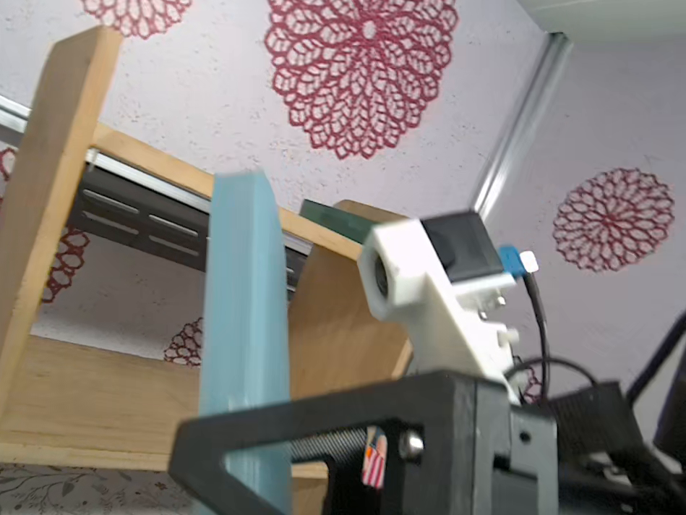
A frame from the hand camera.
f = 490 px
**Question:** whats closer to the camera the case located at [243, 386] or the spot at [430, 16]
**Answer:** The case located at [243, 386].

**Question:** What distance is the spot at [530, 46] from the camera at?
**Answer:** Approx. 102.2 centimeters.

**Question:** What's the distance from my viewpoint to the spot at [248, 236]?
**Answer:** Approx. 16.3 centimeters.

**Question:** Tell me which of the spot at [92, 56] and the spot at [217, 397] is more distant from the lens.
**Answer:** The spot at [92, 56].

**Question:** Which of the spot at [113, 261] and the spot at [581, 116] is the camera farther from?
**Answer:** The spot at [581, 116].

